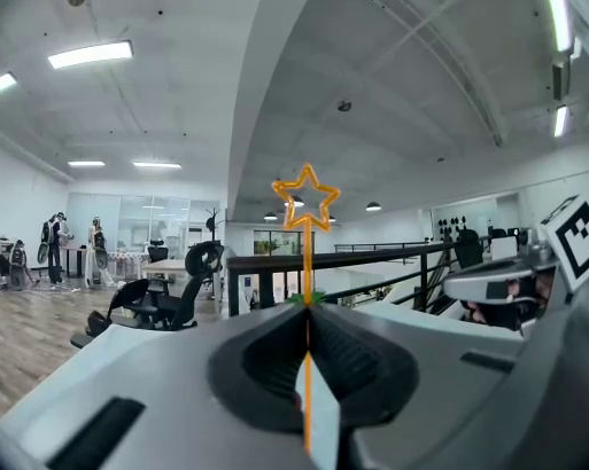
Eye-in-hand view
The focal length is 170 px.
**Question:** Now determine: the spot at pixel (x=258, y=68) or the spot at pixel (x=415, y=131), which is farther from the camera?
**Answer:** spot at pixel (x=415, y=131)

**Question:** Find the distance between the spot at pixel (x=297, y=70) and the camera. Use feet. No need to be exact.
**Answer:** 6

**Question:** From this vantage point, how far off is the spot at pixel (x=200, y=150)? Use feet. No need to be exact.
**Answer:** 13

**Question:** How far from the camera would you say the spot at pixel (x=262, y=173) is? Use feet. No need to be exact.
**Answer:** 17

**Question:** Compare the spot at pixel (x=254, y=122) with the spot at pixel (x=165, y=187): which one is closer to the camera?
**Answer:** spot at pixel (x=254, y=122)

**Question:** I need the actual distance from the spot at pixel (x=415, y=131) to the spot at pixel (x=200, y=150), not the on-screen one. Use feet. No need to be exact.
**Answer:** 18

